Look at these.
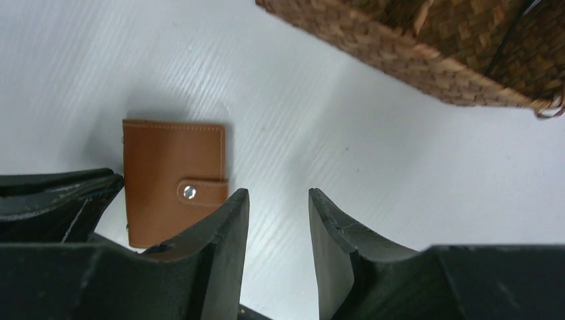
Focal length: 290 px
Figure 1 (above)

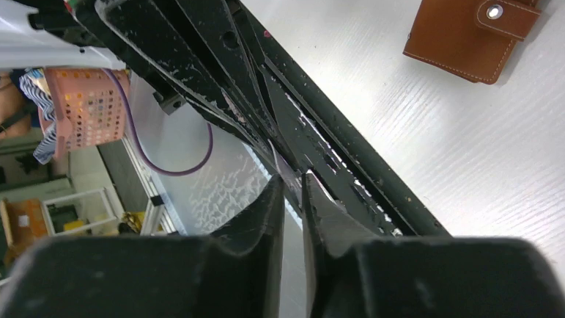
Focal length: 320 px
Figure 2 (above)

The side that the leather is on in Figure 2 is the right.
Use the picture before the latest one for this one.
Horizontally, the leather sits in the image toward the left.
